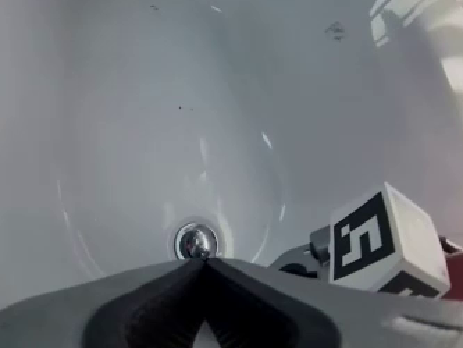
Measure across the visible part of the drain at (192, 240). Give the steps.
Actual size ≈ 6.4 cm
Endpoints: (173, 241), (215, 239)
Size in pixels = sqrt((215 - 173)^2 + (241 - 239)^2) = 42 px
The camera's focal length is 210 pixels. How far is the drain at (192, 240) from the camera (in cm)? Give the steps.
Depth = focal length * actual size / size in pixels = 210 * 6.4 / 42 = 32.0 cm
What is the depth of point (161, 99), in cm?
36.3
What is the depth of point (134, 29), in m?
0.396
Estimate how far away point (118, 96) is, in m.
0.333
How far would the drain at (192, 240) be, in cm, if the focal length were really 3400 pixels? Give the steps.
Depth = focal length * actual size / size in pixels = 3400 * 6.4 / 42 = 518.1 cm
